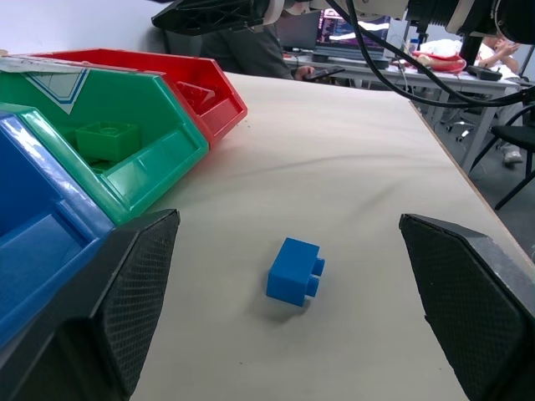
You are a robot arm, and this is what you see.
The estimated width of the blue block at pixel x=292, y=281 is 2.3 centimeters.
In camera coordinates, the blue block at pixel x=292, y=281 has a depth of 15.3 centimeters.
